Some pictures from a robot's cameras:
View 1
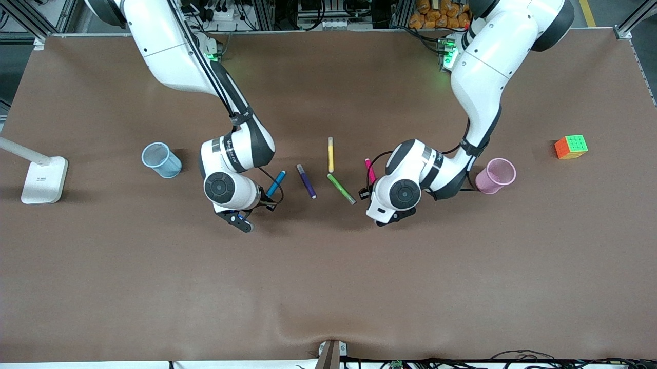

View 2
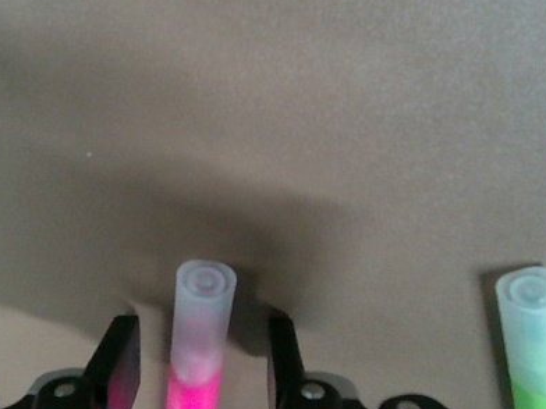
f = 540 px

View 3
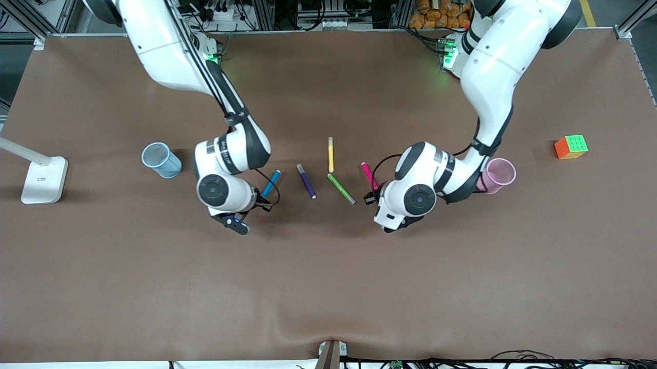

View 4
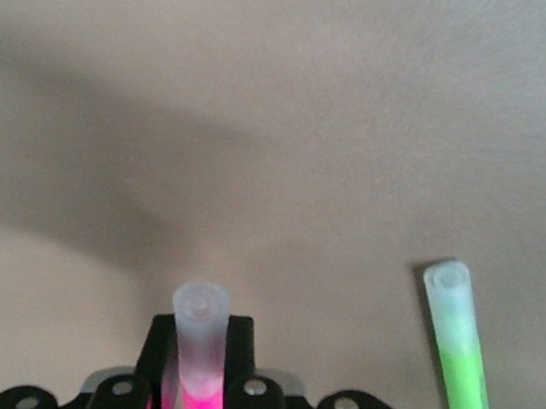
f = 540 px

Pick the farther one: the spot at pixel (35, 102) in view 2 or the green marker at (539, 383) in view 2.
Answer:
Of the pair the spot at pixel (35, 102) in view 2 and the green marker at (539, 383) in view 2, the one farther out is the green marker at (539, 383) in view 2.
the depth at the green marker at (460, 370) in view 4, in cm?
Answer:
The distance between the lens and the green marker at (460, 370) in view 4 is 22.2 centimeters.
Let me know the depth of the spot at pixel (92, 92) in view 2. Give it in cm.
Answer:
Seen from the camera, the spot at pixel (92, 92) in view 2 lies at a depth of 11.6 centimeters.
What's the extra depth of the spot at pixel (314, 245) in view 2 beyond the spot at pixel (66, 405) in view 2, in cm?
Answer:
Along the optical axis, the spot at pixel (314, 245) in view 2 lies beyond the spot at pixel (66, 405) in view 2 by 2.8 centimeters.
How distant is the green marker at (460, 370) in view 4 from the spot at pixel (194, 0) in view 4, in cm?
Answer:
Measured point to point, the spot at pixel (194, 0) in view 4 and the green marker at (460, 370) in view 4 are 17.3 centimeters apart.
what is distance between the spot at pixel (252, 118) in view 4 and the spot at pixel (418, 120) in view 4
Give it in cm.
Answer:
Taking depth into account, the spot at pixel (252, 118) in view 4 and the spot at pixel (418, 120) in view 4 are 5.0 centimeters apart.
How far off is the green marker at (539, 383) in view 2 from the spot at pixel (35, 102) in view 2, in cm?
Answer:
Measured in 3D, the distance from the spot at pixel (35, 102) in view 2 to the green marker at (539, 383) in view 2 is 14.8 centimeters.
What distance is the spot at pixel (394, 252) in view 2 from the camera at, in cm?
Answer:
The estimated depth of the spot at pixel (394, 252) in view 2 from the camera is 14.1 centimeters.
